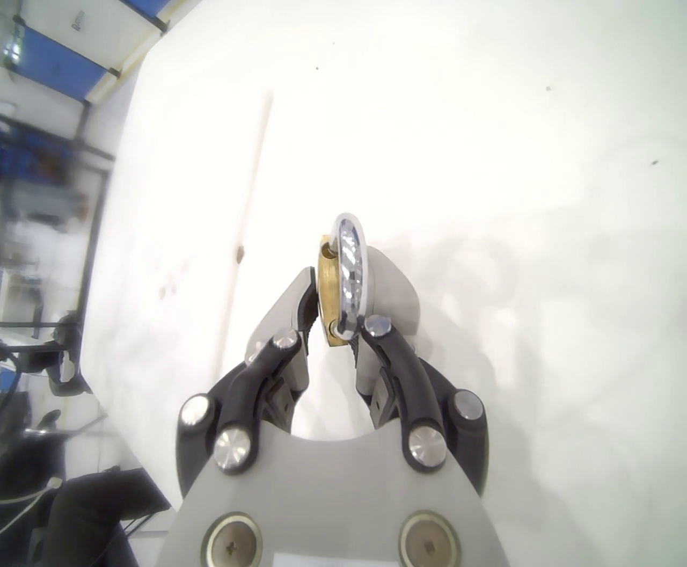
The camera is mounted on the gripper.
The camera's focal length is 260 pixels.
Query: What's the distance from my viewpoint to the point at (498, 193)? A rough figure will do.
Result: 11 centimeters from the camera.
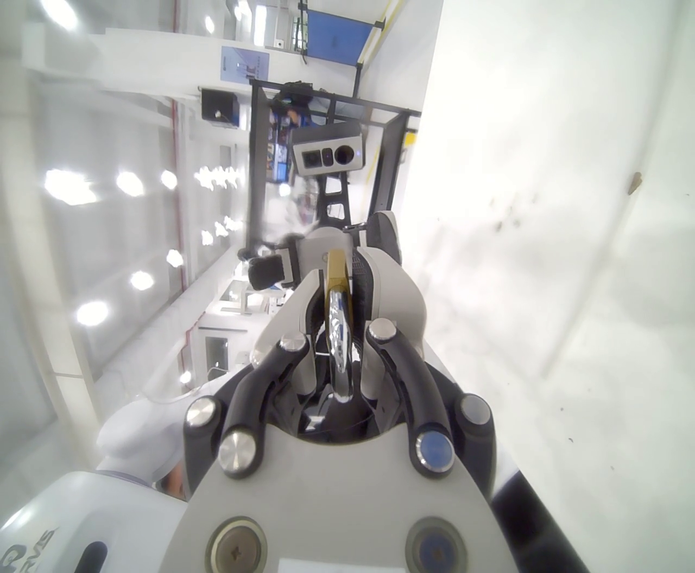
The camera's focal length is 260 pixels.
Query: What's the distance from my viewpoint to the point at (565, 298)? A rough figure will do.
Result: 20 centimeters from the camera.
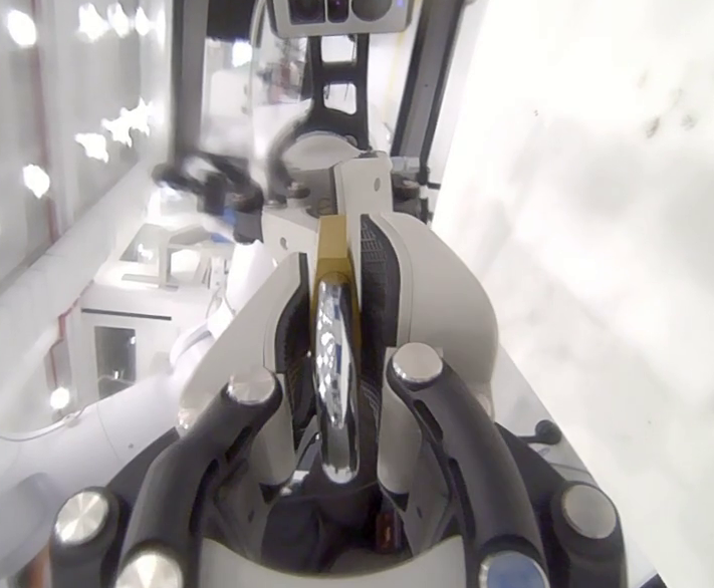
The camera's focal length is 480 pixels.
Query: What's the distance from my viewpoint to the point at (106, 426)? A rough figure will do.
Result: 49 centimeters from the camera.
